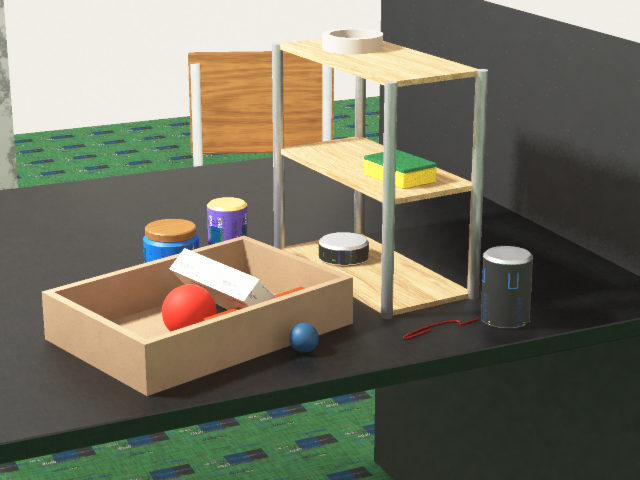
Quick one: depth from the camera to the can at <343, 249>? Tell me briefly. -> Looks like 2.24 meters.
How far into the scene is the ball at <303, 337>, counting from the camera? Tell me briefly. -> Looks like 1.91 meters.
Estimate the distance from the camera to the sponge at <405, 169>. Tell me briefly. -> Estimated at 2.05 meters.
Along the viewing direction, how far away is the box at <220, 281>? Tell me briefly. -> Approximately 1.97 meters.
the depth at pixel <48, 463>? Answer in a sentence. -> It's about 3.30 meters away.
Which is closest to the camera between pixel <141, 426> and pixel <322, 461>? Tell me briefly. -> Pixel <141, 426>.
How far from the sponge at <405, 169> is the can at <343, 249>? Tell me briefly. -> Estimated: 0.24 meters.
